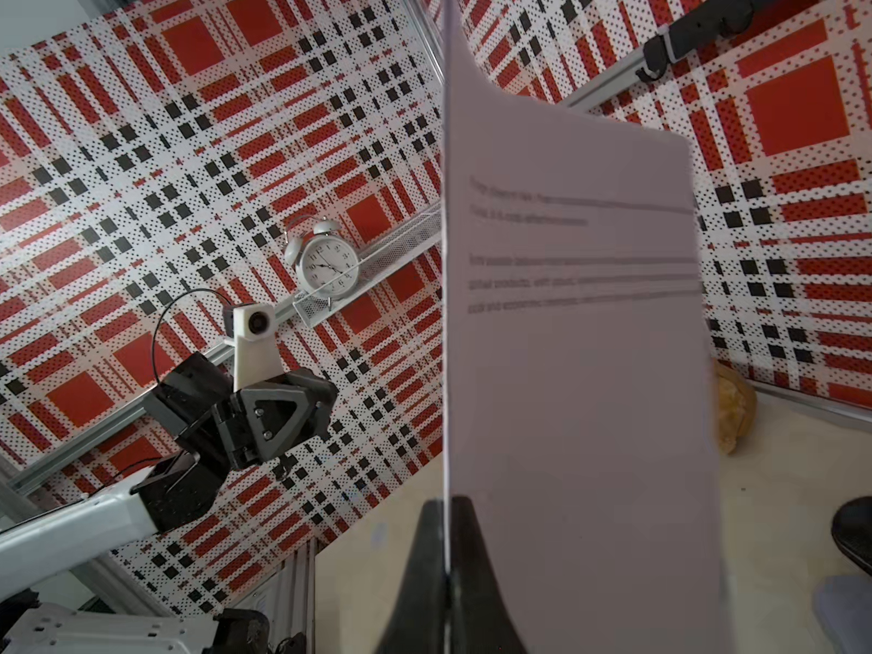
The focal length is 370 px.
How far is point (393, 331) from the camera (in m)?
0.813
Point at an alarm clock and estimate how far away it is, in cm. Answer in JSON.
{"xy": [326, 262], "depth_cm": 67.0}
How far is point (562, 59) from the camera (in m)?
0.534
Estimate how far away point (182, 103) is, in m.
0.637
